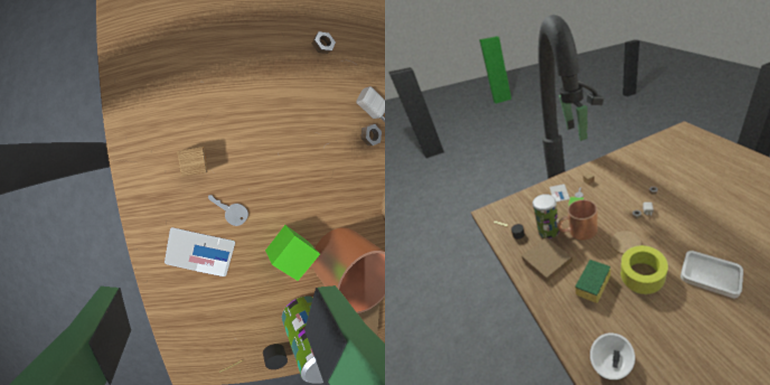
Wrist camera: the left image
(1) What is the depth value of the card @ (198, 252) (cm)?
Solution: I'd estimate 32.0 cm.
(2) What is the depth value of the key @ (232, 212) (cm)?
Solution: I'd estimate 30.4 cm.
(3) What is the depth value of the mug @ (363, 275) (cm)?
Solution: I'd estimate 27.8 cm.
